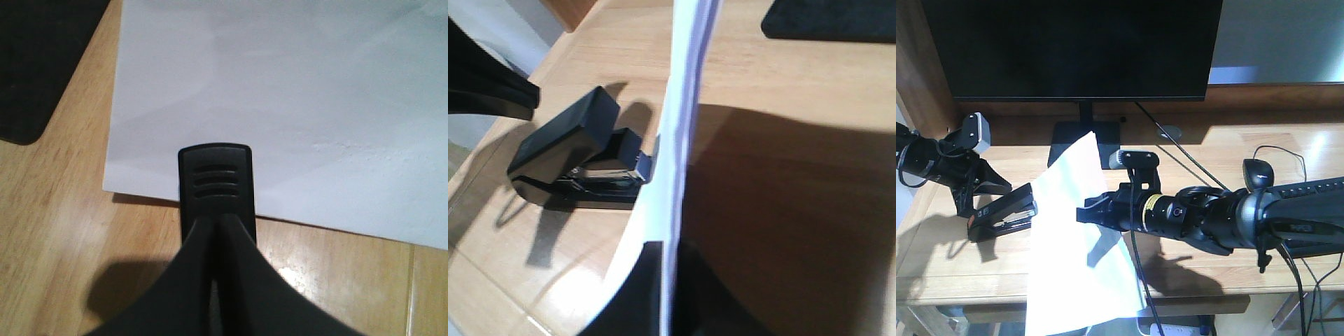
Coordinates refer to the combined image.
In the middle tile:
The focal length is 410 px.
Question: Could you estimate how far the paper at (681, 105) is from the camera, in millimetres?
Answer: Approx. 114 millimeters.

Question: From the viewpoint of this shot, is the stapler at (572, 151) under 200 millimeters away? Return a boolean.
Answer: False

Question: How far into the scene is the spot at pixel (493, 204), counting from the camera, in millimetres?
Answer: Approx. 388 millimeters.

